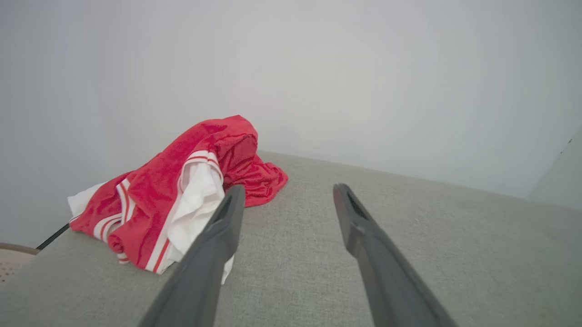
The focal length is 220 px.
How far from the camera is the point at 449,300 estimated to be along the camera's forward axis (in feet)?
0.718

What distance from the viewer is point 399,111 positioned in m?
0.572

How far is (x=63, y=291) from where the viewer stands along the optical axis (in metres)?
0.192

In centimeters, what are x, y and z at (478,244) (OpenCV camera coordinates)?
(25.6, 11.9, 28.9)

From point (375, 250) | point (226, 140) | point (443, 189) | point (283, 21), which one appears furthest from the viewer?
point (283, 21)

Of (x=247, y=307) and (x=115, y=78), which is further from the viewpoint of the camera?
(x=115, y=78)

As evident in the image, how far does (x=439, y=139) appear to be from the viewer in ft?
1.969

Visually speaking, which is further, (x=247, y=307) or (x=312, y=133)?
(x=312, y=133)

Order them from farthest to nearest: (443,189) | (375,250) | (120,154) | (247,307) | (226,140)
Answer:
(120,154), (443,189), (226,140), (247,307), (375,250)

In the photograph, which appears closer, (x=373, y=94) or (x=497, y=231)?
(x=497, y=231)

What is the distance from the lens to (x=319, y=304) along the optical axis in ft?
0.676

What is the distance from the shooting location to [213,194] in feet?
0.789

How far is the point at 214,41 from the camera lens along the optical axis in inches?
20.87

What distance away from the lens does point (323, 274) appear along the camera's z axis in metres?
0.233

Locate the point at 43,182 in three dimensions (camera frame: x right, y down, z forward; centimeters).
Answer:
(-68.8, 7.5, 58.8)

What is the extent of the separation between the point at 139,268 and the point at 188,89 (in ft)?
1.582

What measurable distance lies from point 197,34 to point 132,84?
0.238 metres

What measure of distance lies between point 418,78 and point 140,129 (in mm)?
776

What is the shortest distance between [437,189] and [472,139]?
0.316 m

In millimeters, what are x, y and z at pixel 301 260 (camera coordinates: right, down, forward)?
(14, 115, 244)

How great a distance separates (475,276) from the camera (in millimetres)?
245

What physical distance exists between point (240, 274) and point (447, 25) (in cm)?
63.8

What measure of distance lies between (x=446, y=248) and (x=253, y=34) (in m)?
0.549
